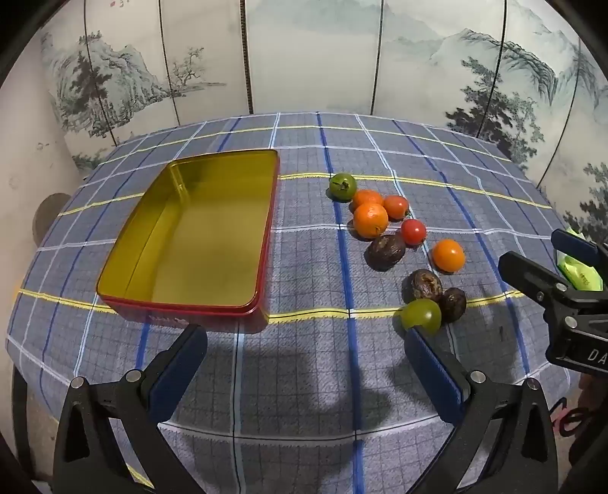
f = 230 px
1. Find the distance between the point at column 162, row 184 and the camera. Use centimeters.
28.7 cm
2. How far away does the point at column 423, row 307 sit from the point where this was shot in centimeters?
17.4 cm
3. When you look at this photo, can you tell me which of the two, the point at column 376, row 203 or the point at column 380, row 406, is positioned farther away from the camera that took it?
The point at column 376, row 203
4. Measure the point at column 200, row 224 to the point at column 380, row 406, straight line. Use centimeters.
28.4 cm
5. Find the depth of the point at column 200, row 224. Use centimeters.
27.8 cm
